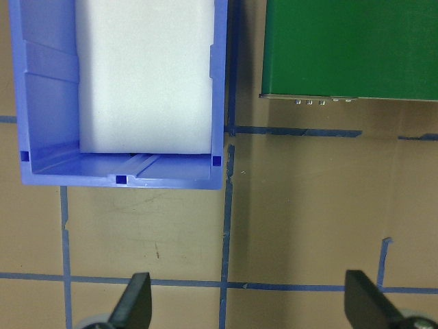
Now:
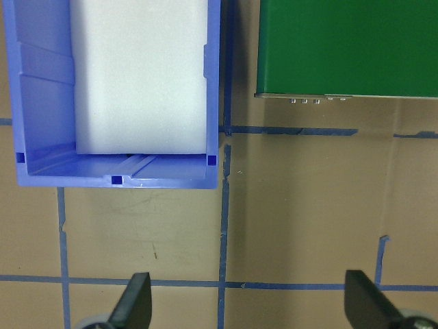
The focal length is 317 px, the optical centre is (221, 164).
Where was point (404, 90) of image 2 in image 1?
[409, 92]
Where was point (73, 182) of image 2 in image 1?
[77, 181]
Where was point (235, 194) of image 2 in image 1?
[238, 194]
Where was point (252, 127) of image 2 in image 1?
[257, 127]
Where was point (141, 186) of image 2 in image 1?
[145, 185]
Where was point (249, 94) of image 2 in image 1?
[254, 94]
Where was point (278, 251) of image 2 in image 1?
[281, 252]
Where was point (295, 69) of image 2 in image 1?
[301, 70]
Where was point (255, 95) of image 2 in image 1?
[260, 96]
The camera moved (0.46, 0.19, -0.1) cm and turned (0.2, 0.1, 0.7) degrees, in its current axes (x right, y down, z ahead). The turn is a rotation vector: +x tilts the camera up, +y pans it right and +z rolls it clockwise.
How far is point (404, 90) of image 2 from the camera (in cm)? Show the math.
Same point in image 1: (409, 92)
Lens distortion: small
With the camera's turn undone = (409, 92) rotated by (-0.2, -0.1, -0.7) degrees = (407, 91)
Disparity in x = 407 - 404 = 3 px, too small to triangulate
Depth ≈ 36.6 cm
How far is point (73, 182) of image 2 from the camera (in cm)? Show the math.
Same point in image 1: (77, 181)
Lens distortion: small
With the camera's turn undone = (77, 181) rotated by (-0.2, -0.1, -0.7) degrees = (77, 184)
Disparity in x = 77 - 73 = 4 px, too small to triangulate
Depth ≈ 32.5 cm
